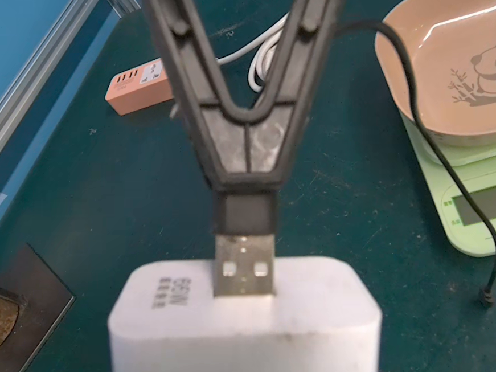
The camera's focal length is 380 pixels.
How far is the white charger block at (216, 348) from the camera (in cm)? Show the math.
True size: about 4.6 cm
Opposite edges: (110, 348), (379, 348)
Apparent size = 379 - 110 = 269 px
Distance from the camera = focal length * true size / apparent size = 380 * 4.6 / 269 = 6.5 cm
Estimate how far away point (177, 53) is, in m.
0.07
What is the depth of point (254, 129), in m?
0.07
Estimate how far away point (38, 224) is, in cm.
47.4
